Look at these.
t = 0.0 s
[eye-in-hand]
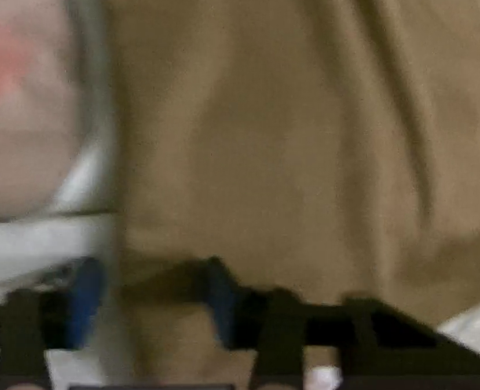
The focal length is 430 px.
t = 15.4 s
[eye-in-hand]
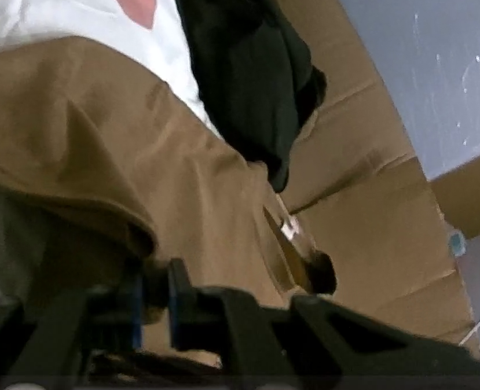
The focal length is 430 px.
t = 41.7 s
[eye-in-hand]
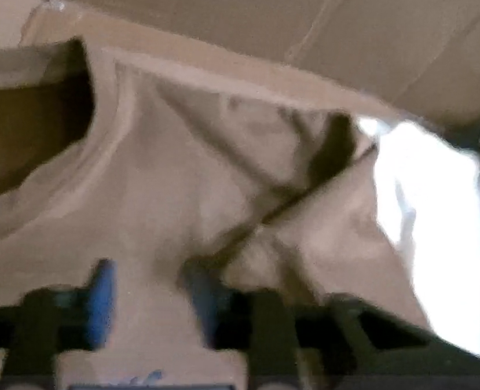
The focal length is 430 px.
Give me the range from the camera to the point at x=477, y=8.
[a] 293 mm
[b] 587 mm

[a] 293 mm

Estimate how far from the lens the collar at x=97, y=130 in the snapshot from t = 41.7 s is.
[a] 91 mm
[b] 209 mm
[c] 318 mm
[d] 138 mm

[b] 209 mm

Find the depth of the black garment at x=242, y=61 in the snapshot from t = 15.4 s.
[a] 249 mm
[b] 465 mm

[b] 465 mm

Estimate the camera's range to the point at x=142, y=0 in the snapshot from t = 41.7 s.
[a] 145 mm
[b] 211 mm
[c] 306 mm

[c] 306 mm

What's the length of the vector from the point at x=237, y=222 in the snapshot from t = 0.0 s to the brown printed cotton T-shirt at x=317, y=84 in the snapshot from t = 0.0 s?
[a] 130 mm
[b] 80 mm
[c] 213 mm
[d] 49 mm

[b] 80 mm

